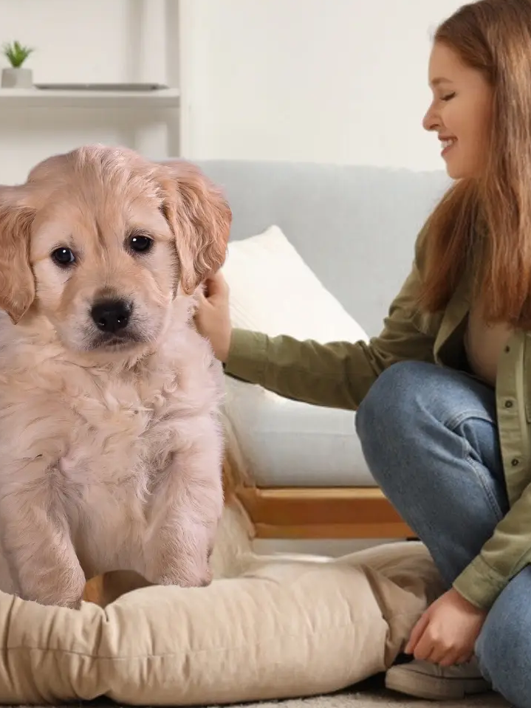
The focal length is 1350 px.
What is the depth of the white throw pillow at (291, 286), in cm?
251.6
